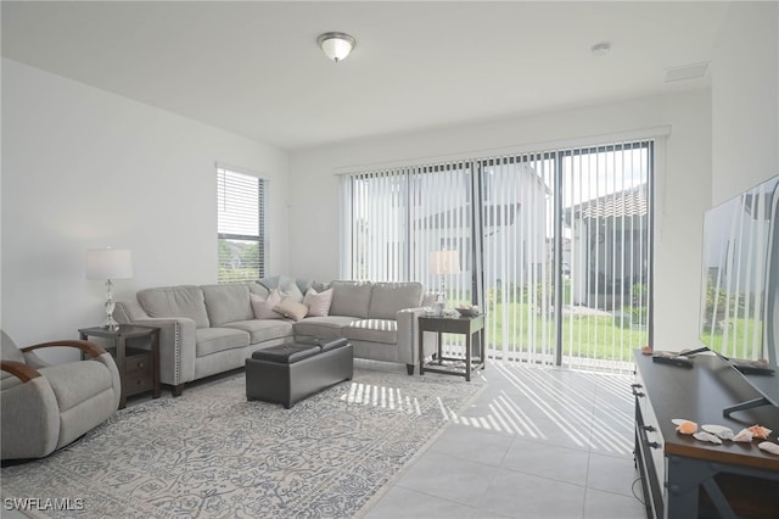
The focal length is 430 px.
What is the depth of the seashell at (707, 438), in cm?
126.2
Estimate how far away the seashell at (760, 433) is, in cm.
126.4
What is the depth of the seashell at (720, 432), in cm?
128.7
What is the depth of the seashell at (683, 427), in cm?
130.0
